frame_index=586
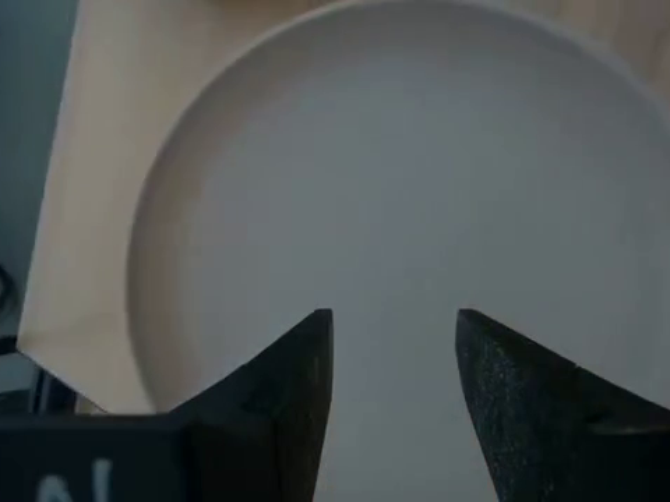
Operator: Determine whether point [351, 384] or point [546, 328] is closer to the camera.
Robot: point [546, 328]
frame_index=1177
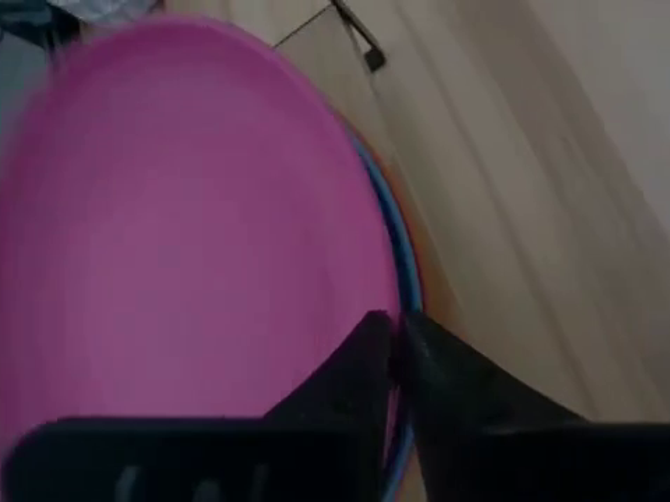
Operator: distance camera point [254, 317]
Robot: 151 millimetres
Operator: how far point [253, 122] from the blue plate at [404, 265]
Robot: 68 millimetres
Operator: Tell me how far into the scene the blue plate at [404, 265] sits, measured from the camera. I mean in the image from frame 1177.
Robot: 120 millimetres
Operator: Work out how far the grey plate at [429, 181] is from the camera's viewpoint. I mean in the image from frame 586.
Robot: 191 millimetres
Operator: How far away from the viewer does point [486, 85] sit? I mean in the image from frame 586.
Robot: 181 millimetres
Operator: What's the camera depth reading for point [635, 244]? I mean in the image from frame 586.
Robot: 157 millimetres
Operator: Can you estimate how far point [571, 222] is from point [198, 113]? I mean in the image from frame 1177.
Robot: 146 millimetres
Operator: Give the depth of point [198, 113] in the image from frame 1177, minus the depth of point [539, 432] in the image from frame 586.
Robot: 88 millimetres
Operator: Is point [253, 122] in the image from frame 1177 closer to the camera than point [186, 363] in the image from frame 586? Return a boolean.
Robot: true
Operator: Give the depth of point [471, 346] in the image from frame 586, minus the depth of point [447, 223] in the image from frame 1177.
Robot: -108 millimetres
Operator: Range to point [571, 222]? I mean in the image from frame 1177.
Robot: 176 millimetres
